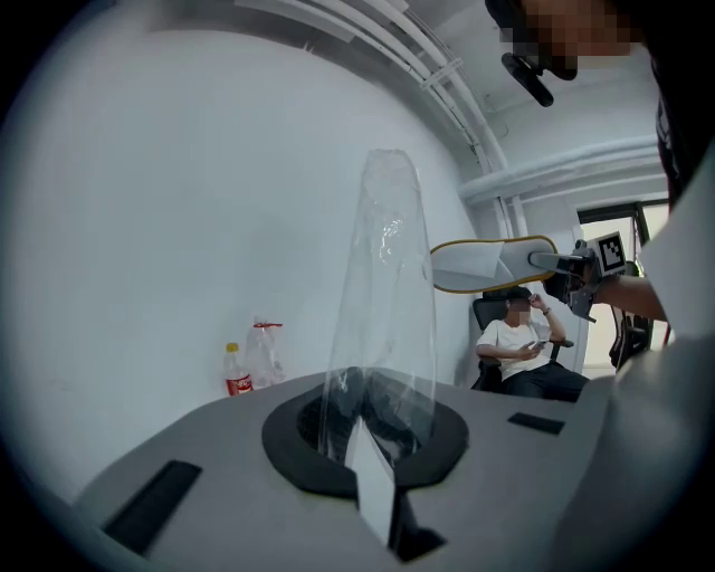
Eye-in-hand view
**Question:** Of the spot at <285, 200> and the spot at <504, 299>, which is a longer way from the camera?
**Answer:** The spot at <504, 299>, I'd say.

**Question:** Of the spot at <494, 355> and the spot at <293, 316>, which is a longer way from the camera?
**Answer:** The spot at <494, 355>, I'd say.

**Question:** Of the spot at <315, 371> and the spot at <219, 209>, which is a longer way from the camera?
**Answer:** The spot at <315, 371>, I'd say.

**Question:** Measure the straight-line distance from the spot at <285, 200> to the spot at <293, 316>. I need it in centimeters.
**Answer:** I get 35.2 cm.

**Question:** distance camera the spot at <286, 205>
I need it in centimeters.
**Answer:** 46.4 cm, roughly.

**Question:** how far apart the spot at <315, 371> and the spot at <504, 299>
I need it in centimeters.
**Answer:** roughly 145.6 cm

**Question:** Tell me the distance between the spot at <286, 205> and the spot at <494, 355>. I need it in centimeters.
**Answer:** Around 134.1 cm.

